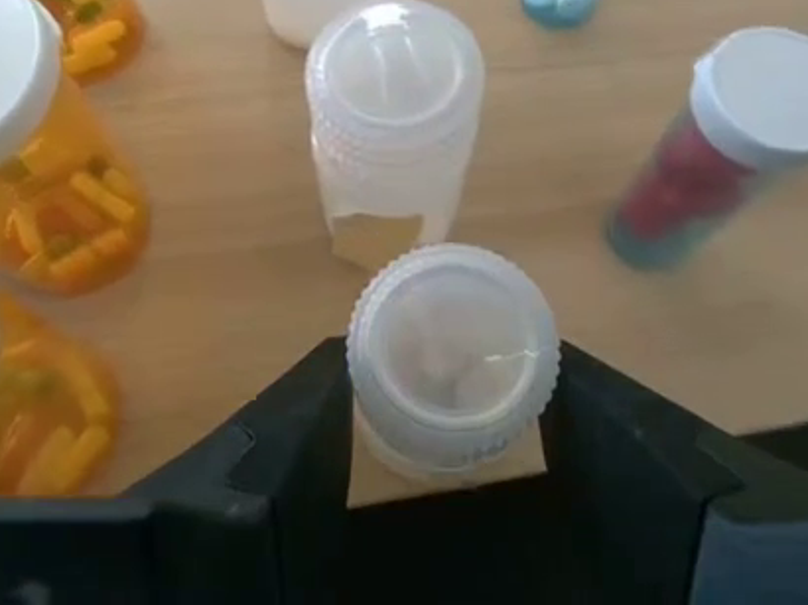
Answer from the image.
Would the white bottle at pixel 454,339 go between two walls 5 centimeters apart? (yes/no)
yes
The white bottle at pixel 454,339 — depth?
0.095 meters
